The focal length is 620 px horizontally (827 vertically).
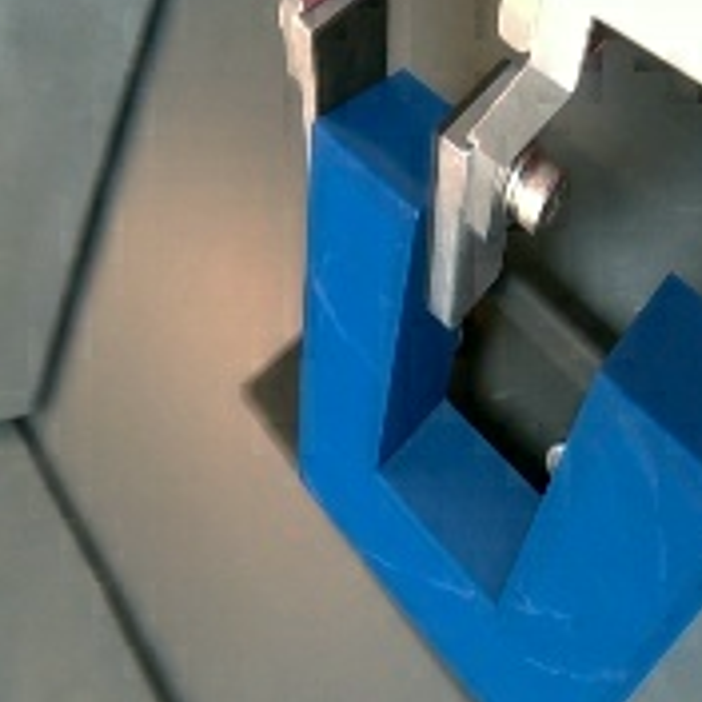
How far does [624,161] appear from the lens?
0.19m

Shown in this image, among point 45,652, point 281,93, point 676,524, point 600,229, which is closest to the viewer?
point 676,524

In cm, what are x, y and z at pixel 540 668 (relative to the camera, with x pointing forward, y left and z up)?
(14.0, -4.3, -5.4)

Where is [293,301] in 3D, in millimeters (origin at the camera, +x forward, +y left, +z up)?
(261, 24, 16)

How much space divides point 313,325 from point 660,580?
8.6cm

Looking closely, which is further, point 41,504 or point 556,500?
point 41,504

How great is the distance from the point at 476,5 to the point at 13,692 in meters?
0.32

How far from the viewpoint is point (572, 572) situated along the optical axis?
0.12 metres

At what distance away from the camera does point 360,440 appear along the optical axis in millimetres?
161

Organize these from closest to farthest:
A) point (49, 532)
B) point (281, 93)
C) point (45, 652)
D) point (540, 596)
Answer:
point (540, 596) → point (281, 93) → point (45, 652) → point (49, 532)

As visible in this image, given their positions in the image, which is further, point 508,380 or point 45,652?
point 45,652

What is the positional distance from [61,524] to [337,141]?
29.0 centimetres

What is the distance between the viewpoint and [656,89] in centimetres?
18.1

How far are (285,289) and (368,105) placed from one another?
0.13 meters

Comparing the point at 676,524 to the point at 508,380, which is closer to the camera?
the point at 676,524

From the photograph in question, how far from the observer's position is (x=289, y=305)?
262mm

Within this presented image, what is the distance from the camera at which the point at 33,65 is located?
300 mm

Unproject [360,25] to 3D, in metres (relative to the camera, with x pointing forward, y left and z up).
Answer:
(0.130, -0.002, 0.051)

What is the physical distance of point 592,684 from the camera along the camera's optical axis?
12.9cm

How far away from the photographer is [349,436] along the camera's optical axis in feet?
0.54

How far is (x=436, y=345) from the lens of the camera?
150 mm

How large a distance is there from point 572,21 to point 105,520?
1.031 feet

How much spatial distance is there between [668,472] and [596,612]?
3.2 centimetres
